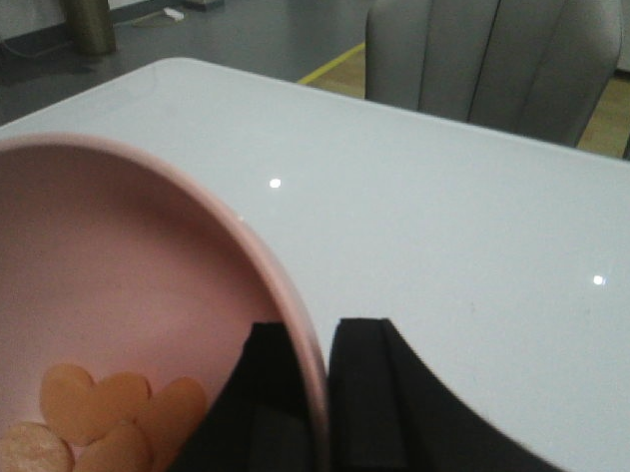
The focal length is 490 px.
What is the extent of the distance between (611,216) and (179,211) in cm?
48.2

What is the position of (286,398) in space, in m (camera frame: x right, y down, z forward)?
(-0.005, 0.030, 0.093)

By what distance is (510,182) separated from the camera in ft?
1.770

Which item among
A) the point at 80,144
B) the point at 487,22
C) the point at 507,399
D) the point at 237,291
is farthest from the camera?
the point at 487,22

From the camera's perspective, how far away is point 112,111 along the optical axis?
68.6 cm

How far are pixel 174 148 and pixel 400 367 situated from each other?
0.560 meters

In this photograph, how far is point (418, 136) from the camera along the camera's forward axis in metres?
0.622

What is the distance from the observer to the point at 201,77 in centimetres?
77.1

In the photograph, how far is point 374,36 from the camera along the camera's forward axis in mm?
1043

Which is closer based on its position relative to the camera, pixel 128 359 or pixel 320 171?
pixel 128 359

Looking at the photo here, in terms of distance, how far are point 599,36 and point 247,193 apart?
0.716 metres

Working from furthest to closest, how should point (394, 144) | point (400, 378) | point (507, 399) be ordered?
point (394, 144) > point (507, 399) > point (400, 378)

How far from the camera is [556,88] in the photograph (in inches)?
36.95

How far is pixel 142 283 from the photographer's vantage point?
0.522 feet

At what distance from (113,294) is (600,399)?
1.056ft

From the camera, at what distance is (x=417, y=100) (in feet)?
3.752

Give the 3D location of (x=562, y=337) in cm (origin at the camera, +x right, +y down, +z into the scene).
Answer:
(18.5, 7.6, 37.4)

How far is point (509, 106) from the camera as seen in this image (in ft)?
3.430

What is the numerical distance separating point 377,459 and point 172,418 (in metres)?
0.098

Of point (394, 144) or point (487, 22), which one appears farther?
point (487, 22)

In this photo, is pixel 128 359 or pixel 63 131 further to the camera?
pixel 63 131

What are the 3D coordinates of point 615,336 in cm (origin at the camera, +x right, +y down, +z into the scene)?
(22.5, 7.5, 37.5)

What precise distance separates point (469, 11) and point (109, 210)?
1.071m
